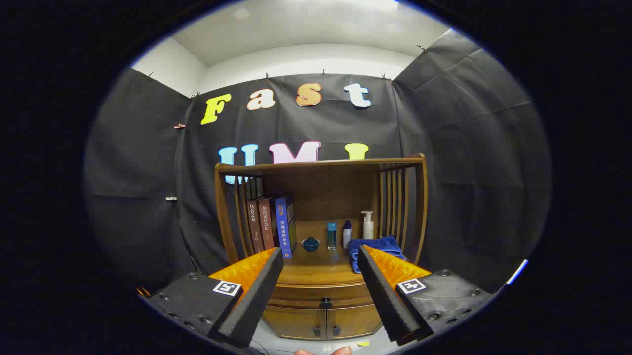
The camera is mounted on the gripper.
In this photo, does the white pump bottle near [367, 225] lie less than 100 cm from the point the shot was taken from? yes
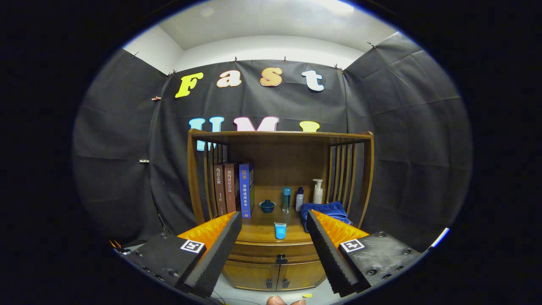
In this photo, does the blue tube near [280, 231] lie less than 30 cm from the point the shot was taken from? no
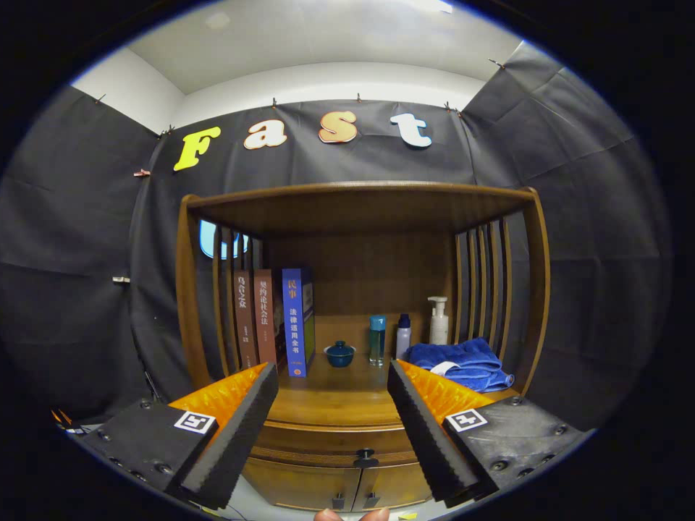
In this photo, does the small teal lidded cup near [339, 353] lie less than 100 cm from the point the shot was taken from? yes
